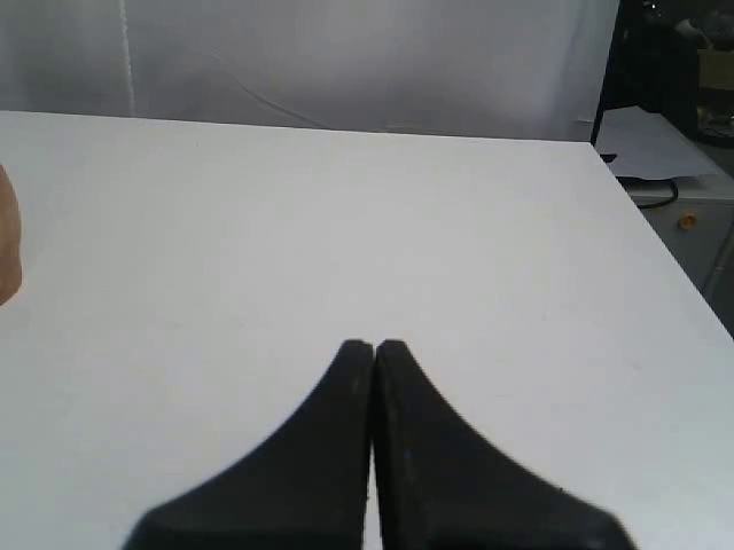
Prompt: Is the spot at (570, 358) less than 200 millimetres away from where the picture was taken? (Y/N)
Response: N

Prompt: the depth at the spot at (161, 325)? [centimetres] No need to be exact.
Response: Approximately 39 centimetres

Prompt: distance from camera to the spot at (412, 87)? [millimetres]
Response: Approximately 778 millimetres

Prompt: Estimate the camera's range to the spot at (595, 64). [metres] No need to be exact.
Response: Approximately 0.75 metres

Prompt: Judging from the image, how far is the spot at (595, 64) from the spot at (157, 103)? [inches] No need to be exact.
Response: Approximately 23 inches

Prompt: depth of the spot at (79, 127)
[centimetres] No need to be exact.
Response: Approximately 66 centimetres

